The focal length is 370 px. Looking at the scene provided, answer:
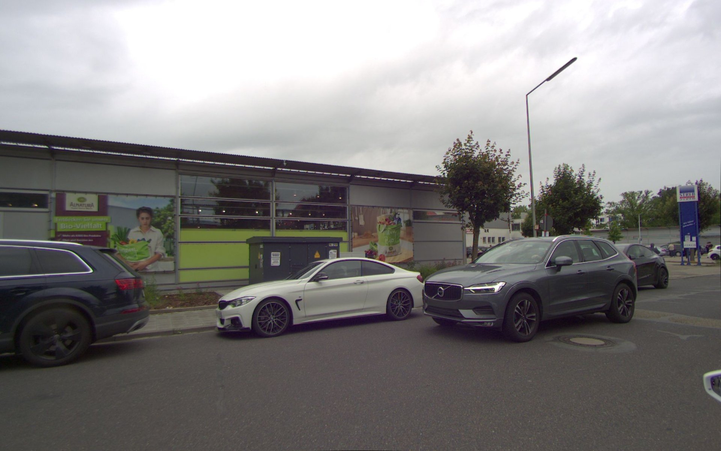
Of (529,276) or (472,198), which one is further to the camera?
(472,198)

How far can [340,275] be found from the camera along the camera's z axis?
24.3 feet

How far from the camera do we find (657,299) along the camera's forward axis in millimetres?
9330

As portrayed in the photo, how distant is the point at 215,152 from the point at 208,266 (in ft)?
14.2

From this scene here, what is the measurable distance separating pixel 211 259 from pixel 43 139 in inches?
254

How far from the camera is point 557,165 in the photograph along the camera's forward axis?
24.0m

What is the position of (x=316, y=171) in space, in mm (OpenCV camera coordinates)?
(-2140, -2518, 17011)

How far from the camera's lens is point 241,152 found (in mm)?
14030

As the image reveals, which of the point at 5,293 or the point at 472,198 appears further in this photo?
the point at 472,198

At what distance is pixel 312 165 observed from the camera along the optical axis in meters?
16.7

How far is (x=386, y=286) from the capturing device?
789 cm

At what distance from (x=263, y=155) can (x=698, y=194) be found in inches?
1461

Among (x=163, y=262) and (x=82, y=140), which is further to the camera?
(x=163, y=262)

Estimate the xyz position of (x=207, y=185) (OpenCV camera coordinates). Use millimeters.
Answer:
(-6994, -1859, 16592)

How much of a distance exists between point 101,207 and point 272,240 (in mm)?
6329

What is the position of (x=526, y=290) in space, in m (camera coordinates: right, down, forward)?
(2.53, 0.93, 5.72)

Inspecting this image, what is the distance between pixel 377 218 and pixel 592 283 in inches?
498

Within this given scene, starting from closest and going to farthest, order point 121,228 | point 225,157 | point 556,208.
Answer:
point 121,228 < point 225,157 < point 556,208

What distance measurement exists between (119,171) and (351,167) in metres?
9.02

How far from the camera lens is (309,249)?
13005 millimetres

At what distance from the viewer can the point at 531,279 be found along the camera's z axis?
582cm

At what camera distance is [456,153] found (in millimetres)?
17393

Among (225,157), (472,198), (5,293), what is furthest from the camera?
(472,198)
